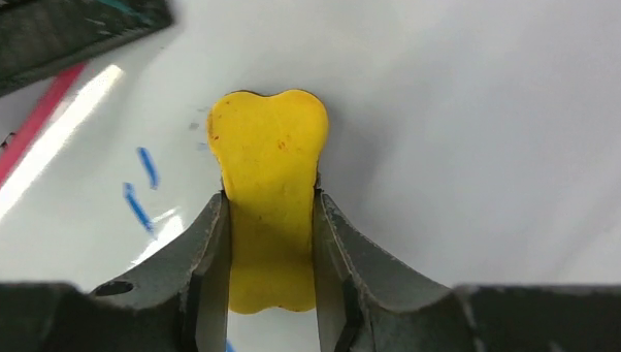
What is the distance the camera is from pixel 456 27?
152 millimetres

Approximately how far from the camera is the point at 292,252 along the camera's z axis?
140 mm

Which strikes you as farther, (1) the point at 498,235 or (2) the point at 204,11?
(1) the point at 498,235

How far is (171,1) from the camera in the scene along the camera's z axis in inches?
5.48

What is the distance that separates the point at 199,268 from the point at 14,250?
0.101 m

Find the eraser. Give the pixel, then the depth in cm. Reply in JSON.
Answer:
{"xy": [269, 162], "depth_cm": 13.4}

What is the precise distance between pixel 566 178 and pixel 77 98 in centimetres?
17.3

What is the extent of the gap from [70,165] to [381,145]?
10.5 cm

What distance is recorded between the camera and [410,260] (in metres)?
0.164

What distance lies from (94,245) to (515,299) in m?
0.145

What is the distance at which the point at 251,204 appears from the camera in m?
0.136

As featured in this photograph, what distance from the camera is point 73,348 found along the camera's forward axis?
0.114ft

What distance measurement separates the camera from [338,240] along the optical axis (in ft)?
0.335

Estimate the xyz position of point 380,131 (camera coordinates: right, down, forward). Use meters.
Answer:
(0.024, -0.015, 0.155)

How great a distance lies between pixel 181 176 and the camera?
5.83 inches

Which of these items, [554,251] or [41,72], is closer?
[41,72]

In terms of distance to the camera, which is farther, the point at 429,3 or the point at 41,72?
the point at 429,3

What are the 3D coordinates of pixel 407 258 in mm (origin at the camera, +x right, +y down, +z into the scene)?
(34, 29, 164)
